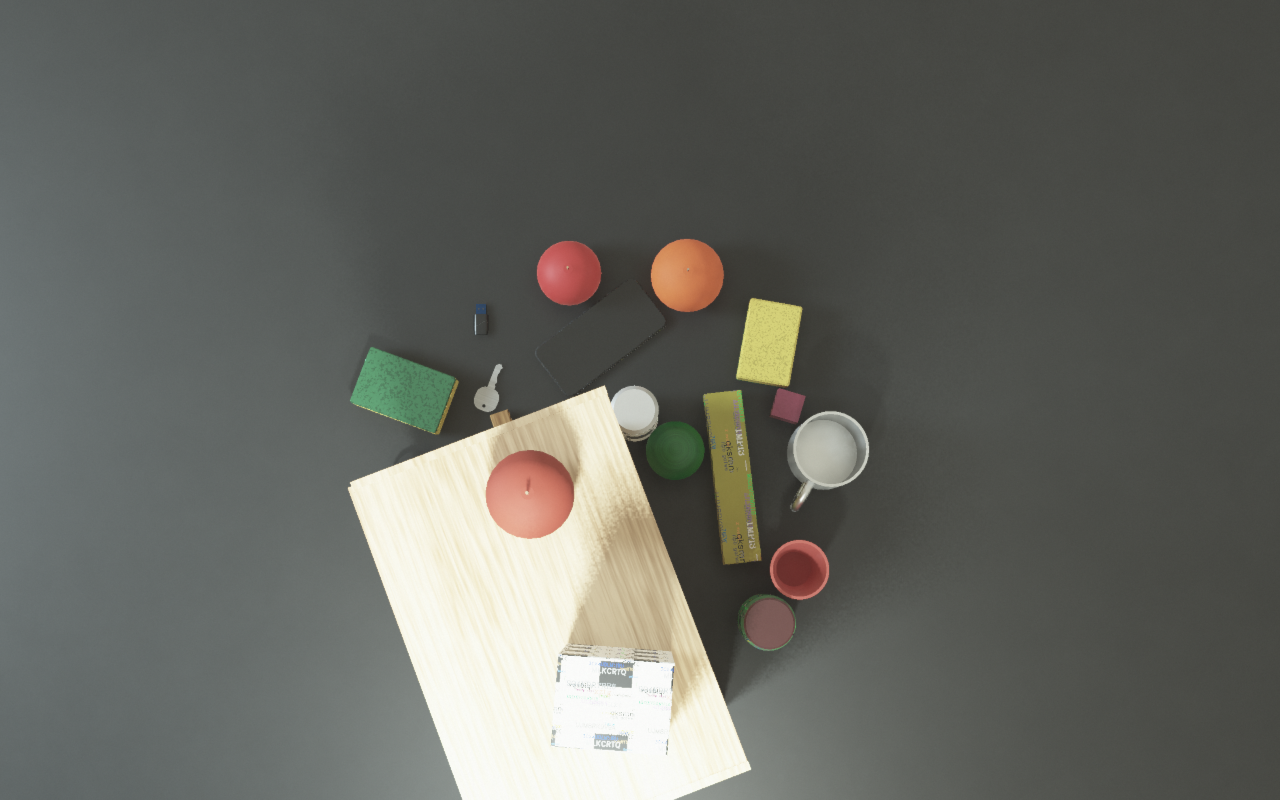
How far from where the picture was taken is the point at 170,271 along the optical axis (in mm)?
2172

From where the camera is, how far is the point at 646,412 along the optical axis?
2.02 meters

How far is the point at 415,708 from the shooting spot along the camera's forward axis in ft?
6.99

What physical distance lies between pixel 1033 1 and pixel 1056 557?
0.65 meters

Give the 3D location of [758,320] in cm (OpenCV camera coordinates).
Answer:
(13.5, -9.1, 213.2)

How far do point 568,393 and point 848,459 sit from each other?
331 millimetres

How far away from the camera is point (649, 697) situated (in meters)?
1.38

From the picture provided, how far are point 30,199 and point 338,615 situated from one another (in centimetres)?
60.6

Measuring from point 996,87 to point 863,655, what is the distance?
0.68 metres

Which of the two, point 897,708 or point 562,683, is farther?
point 897,708

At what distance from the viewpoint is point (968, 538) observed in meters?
2.14

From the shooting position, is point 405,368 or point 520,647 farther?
point 405,368

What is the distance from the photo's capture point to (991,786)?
6.959ft

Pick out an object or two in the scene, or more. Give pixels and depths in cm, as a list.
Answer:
- sponge (769, 343): 213.0 cm
- can (635, 412): 202.3 cm

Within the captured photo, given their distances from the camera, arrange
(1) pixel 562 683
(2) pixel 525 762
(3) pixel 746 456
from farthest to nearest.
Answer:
(3) pixel 746 456
(2) pixel 525 762
(1) pixel 562 683

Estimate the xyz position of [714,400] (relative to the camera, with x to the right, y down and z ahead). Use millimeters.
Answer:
(85, 1, 2120)

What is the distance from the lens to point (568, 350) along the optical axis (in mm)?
2155

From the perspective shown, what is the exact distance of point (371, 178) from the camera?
2180 millimetres
